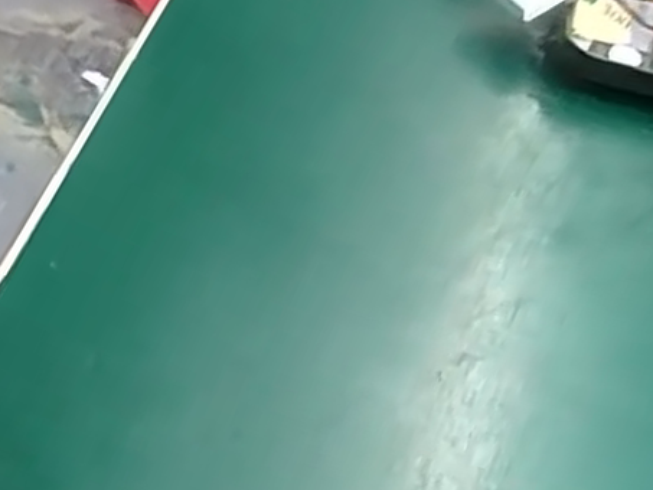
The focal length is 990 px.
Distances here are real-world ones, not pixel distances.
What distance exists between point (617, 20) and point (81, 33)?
1112mm

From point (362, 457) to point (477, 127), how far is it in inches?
3.23

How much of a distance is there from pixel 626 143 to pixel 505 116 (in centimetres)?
2.6

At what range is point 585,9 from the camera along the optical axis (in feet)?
0.754

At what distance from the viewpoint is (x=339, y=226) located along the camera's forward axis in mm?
192

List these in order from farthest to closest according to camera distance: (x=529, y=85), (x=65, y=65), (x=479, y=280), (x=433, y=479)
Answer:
(x=65, y=65) → (x=529, y=85) → (x=479, y=280) → (x=433, y=479)

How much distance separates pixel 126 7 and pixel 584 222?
114.1 centimetres

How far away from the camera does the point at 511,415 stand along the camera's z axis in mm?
167

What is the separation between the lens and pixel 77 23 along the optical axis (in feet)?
4.116

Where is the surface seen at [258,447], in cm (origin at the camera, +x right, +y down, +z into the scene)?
(-1.1, 3.3, 16.0)

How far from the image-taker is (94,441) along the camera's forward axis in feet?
0.518

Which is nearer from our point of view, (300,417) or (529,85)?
(300,417)

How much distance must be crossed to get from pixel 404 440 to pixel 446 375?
0.048 feet

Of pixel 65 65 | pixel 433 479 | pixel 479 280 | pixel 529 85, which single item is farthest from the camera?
pixel 65 65

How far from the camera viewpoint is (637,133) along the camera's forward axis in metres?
0.209

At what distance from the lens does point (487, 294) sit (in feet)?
0.589

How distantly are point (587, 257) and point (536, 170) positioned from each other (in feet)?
0.077

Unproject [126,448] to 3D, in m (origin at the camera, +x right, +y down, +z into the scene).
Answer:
(-0.031, 0.032, 0.158)

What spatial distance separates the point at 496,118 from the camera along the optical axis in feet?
0.691

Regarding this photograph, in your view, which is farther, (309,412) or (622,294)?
(622,294)

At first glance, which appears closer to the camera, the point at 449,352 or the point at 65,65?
the point at 449,352

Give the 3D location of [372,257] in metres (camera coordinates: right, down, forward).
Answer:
(0.009, 0.002, 0.186)

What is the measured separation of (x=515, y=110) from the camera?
0.699 ft
